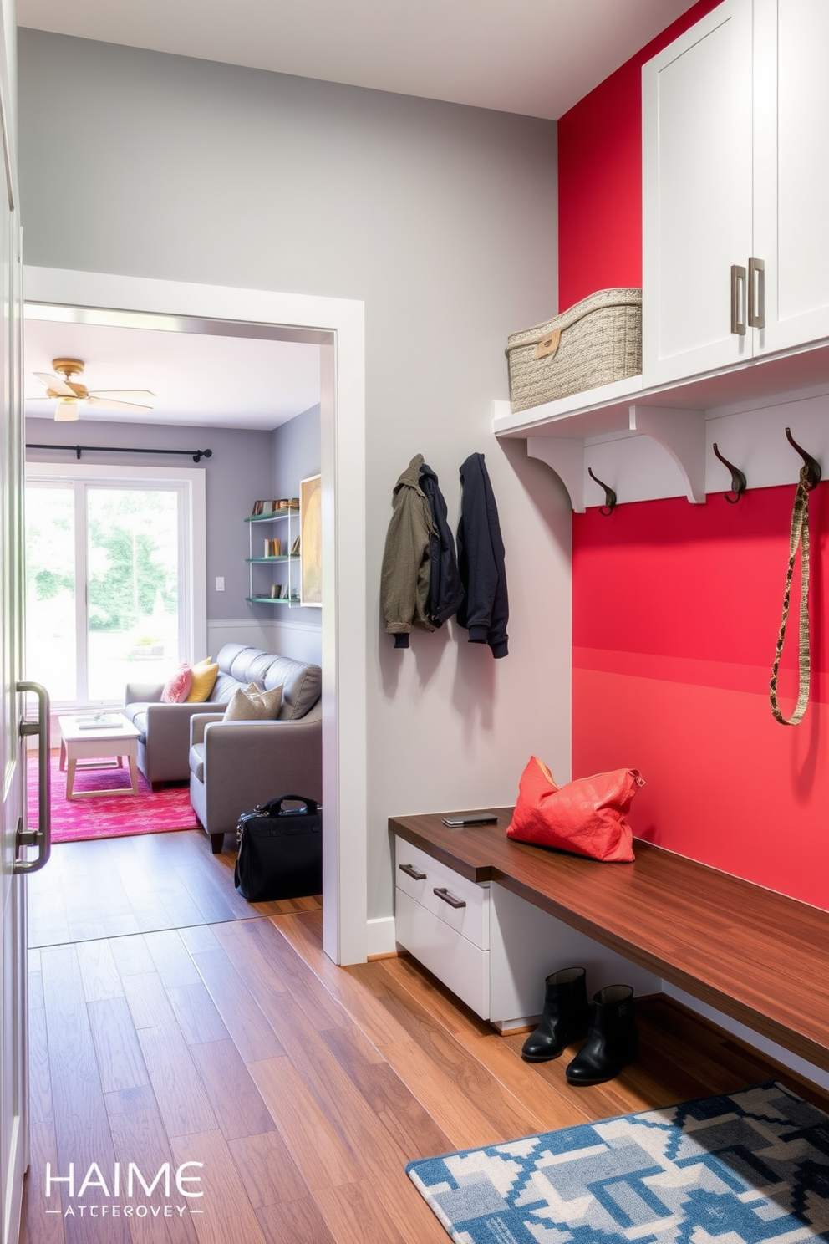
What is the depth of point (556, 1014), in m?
2.621
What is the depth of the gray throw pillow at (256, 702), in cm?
527.7
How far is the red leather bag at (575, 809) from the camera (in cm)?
272.5
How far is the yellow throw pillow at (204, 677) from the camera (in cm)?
703.5
